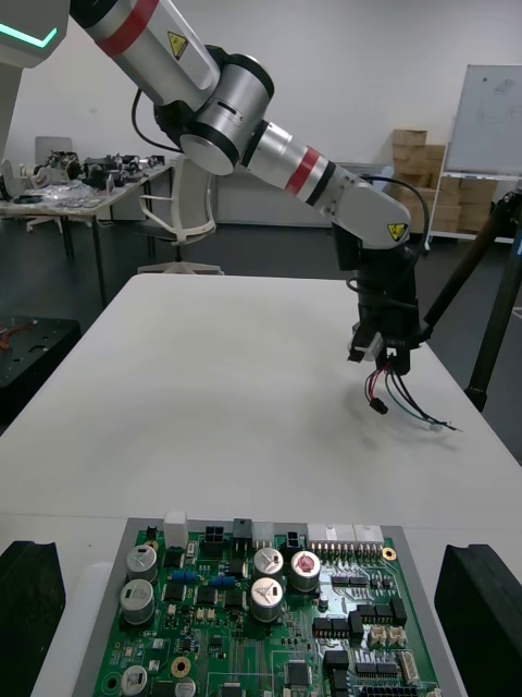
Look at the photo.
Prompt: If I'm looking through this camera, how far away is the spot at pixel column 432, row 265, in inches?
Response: 163.9

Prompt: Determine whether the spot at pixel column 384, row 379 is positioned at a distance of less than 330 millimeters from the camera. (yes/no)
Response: No.

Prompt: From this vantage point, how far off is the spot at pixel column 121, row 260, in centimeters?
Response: 387.3

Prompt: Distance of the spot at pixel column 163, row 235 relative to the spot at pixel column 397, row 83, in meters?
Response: 3.048

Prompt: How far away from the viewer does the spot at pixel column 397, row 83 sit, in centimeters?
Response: 427.1

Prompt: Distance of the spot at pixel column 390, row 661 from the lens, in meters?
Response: 0.221

